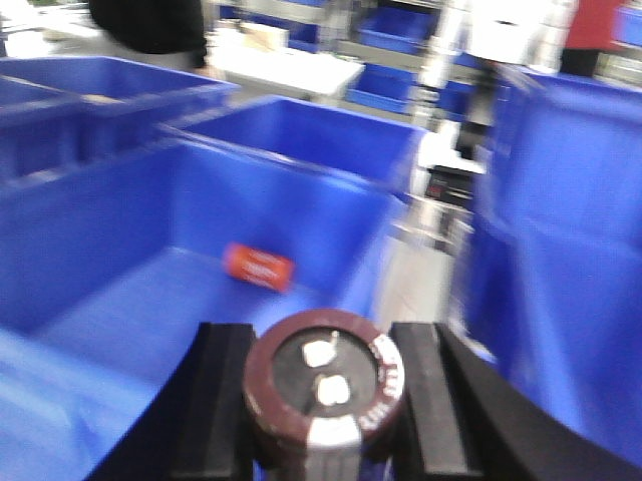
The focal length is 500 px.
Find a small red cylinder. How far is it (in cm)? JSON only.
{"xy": [259, 268], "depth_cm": 61.5}
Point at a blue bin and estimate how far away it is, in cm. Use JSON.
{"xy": [130, 291], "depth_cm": 56.8}
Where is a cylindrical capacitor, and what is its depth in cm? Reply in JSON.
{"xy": [323, 386], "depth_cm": 8.3}
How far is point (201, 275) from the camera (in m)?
0.62
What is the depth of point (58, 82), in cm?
93.7
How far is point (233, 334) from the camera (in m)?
0.10
